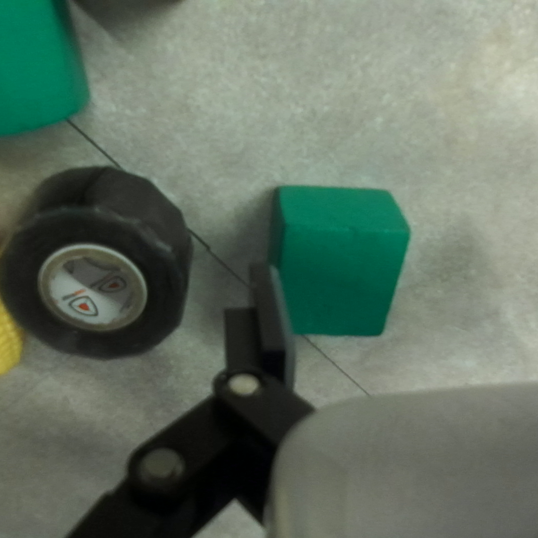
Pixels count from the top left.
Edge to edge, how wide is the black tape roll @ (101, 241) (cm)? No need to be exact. 5
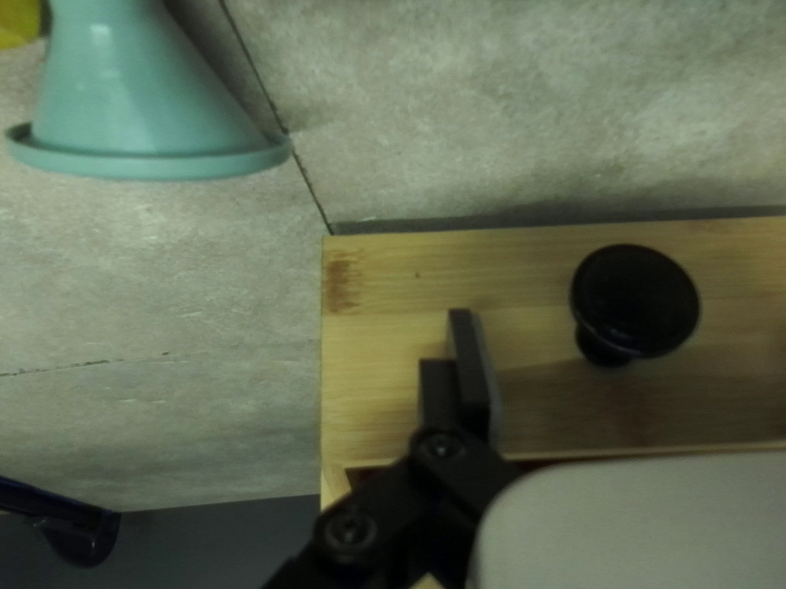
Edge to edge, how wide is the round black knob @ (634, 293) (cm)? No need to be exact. 3
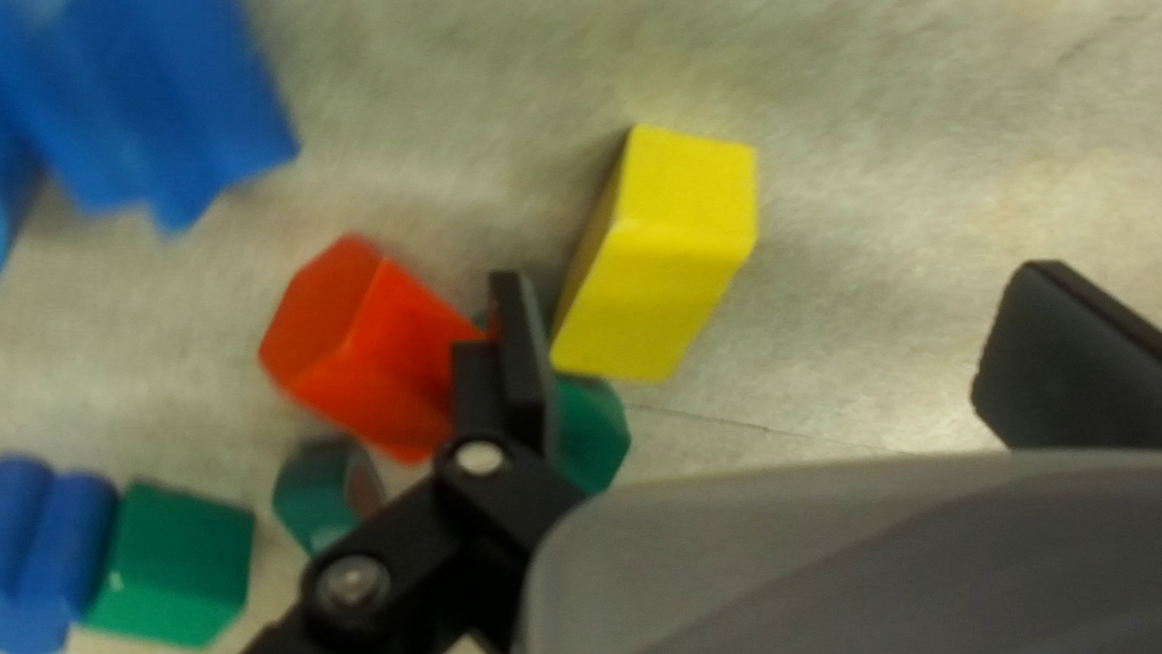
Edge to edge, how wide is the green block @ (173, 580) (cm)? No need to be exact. 4
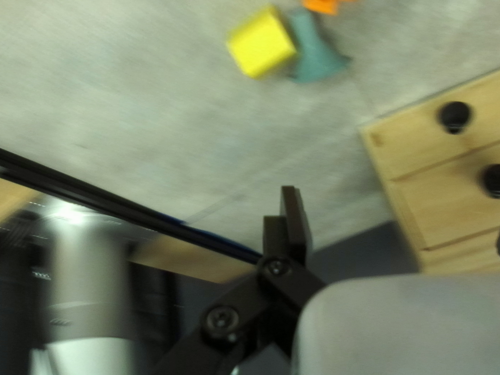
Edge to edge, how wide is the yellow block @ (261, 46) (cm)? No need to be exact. 4
